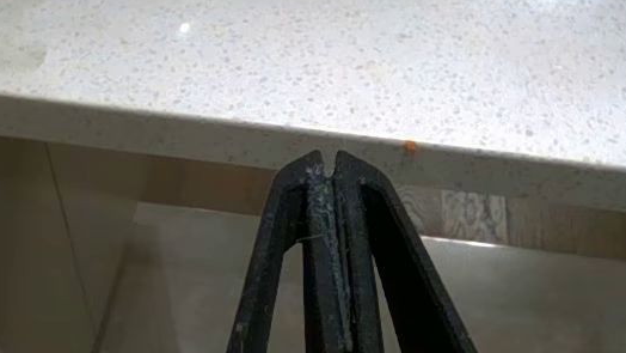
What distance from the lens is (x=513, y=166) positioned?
18.43 inches

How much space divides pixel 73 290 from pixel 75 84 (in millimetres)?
631

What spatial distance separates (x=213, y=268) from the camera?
1.433 metres

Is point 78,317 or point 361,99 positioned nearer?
point 361,99

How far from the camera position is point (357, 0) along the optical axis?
1.836 feet

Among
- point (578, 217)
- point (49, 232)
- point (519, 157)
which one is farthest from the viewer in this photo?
point (578, 217)

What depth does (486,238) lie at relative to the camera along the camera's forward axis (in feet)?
5.062

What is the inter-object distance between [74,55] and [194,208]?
1051 mm

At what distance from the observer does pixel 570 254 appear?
1537 millimetres

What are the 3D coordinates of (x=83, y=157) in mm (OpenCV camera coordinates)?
(-302, -25, 1009)

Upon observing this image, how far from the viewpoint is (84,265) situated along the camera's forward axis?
1.081m

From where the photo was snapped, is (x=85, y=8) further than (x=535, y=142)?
Yes

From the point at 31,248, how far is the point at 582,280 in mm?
1044

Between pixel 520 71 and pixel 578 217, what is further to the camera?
pixel 578 217

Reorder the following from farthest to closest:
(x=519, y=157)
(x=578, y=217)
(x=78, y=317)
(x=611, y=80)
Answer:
1. (x=578, y=217)
2. (x=78, y=317)
3. (x=611, y=80)
4. (x=519, y=157)

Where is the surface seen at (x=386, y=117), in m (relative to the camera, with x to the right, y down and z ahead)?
(0.042, -0.034, 0.476)

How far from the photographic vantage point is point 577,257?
1529 mm

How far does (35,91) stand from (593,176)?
13.12 inches

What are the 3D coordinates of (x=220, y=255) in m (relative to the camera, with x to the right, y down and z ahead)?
(-0.177, 0.149, 1.456)

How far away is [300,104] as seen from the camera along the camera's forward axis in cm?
47.8

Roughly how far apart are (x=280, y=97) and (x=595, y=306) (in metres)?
1.147

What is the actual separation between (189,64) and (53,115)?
90mm

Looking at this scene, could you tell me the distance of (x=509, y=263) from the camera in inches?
59.25
